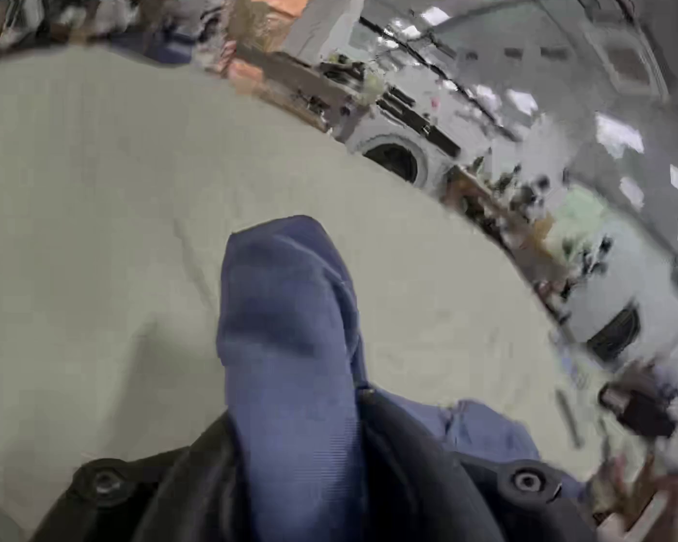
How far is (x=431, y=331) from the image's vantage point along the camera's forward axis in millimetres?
363

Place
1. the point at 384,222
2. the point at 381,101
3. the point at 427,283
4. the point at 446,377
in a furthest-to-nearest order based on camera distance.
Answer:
1. the point at 381,101
2. the point at 384,222
3. the point at 427,283
4. the point at 446,377

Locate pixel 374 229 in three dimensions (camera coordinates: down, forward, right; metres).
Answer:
(-0.074, 0.491, 0.064)

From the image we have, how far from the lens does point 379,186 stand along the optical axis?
72.4cm

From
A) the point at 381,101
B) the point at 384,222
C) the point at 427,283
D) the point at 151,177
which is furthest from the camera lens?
the point at 381,101

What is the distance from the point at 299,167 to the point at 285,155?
44 millimetres

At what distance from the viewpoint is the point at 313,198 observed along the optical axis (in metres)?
0.439

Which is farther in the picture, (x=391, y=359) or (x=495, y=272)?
(x=495, y=272)

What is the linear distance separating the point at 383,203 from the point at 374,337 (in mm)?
415

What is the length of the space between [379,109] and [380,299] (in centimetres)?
123.9

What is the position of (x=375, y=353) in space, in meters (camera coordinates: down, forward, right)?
(0.084, 0.274, 0.038)

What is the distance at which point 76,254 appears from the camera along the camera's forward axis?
148 mm

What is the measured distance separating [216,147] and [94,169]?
0.685ft

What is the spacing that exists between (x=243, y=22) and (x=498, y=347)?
166.9cm

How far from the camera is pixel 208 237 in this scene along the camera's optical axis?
24.9 cm

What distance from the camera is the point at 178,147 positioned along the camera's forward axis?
318 millimetres

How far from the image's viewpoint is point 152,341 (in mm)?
156

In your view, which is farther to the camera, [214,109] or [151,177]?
[214,109]

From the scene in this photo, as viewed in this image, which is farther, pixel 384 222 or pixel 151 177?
pixel 384 222

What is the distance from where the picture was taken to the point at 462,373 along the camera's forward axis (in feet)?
1.086

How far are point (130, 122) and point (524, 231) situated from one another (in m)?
2.124

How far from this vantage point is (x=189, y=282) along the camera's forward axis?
204mm

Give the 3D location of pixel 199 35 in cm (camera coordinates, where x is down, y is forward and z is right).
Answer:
(-290.2, 224.5, -165.8)
